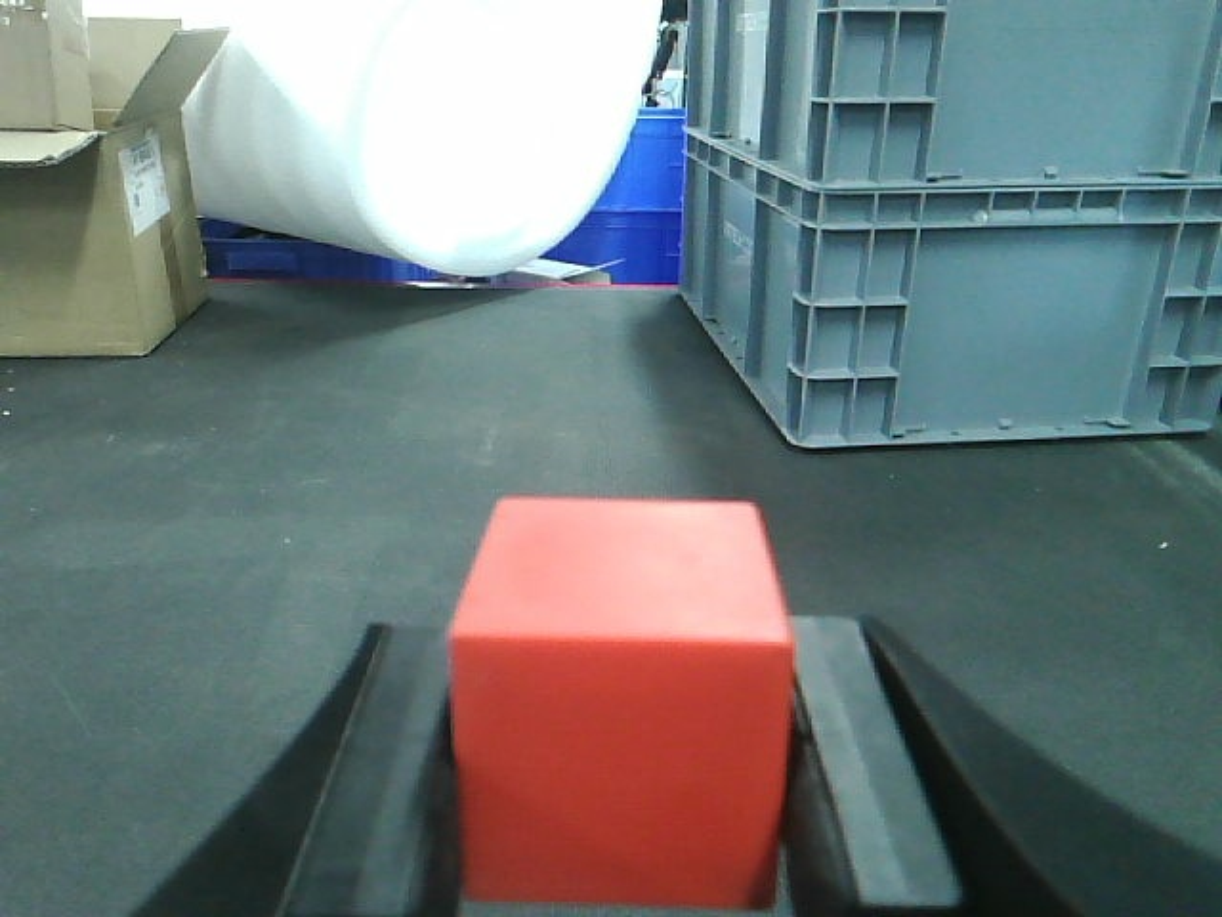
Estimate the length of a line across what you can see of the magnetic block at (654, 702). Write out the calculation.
Real span ≈ 3.1 cm
Edges: (453, 698), (791, 706)
Span in pixels = sqrt((791 - 453)^2 + (706 - 698)^2) = 338 px
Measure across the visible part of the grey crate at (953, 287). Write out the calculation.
Real span ≈ 23.2 cm
Edges: (941, 442), (962, 189)
Span in pixels = sqrt((962 - 941)^2 + (442 - 189)^2) = 254 px
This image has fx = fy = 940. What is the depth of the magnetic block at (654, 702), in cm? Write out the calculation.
Distance = focal length * real span / span in pixels = 940 * 3.1 / 338 = 8.6 cm
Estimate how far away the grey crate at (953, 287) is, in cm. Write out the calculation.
Distance = focal length * real span / span in pixels = 940 * 23.2 / 254 = 85.9 cm
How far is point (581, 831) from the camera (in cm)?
9.4
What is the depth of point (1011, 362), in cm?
87.2
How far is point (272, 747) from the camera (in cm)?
50.8
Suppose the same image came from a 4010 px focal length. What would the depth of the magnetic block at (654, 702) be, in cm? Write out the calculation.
Distance = focal length * real span / span in pixels = 4010 * 3.1 / 338 = 36.8 cm
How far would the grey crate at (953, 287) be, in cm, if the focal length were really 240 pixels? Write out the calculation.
Distance = focal length * real span / span in pixels = 240 * 23.2 / 254 = 21.9 cm
